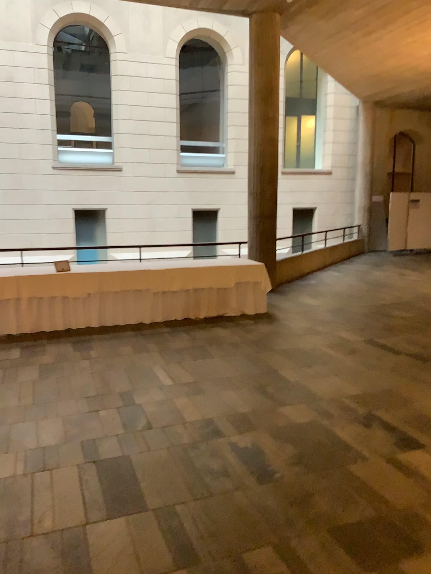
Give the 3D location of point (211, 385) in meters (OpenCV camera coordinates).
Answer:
(-0.03, 0.93, 4.23)

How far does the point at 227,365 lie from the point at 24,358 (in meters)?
2.09

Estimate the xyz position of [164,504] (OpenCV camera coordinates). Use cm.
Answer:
(-27, 118, 252)

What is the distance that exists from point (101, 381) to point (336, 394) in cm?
207

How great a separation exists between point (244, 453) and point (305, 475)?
0.43 m

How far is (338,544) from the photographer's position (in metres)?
2.23

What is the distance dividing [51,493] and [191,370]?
2.15 m

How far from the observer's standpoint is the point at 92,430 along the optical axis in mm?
3363

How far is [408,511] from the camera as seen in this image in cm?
248

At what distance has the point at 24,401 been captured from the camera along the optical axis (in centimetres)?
385

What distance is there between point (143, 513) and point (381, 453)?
5.12 feet

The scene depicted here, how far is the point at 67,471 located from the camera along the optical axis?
285 cm

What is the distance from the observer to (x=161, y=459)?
2.98 m

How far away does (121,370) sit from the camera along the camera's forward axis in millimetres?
4629

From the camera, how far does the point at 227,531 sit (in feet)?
7.60

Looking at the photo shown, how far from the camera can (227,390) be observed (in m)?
4.13

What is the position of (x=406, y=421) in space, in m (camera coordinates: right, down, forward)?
(1.41, 1.04, 3.52)
